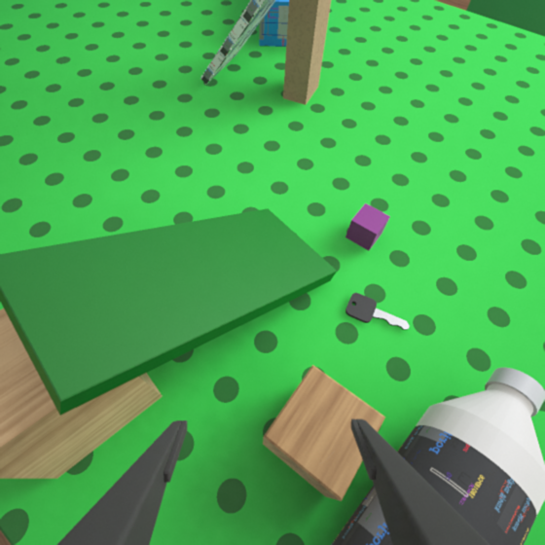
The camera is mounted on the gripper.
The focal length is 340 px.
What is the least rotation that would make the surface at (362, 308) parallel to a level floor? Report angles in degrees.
0
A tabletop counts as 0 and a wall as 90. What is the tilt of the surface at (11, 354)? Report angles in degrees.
0
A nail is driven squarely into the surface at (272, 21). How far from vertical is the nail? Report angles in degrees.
90
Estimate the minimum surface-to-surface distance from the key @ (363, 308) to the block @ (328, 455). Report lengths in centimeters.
6.8
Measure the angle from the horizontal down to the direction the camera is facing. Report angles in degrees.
59
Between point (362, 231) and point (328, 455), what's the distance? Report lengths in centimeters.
18.8
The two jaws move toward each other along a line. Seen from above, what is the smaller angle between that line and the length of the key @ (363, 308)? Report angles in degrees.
27
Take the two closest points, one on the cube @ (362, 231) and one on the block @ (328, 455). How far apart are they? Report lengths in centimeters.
13.8
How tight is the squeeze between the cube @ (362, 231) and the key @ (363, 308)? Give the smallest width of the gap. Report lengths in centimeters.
4.9
